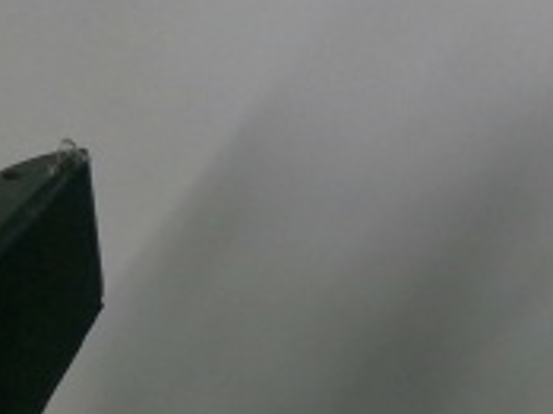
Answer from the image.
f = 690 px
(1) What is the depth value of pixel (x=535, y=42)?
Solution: 11.7 cm.
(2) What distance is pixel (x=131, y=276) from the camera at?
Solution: I'd estimate 13.1 cm.
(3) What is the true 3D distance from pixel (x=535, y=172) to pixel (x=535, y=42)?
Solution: Estimated: 2.3 cm.
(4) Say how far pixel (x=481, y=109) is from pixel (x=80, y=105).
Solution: approx 7.5 cm
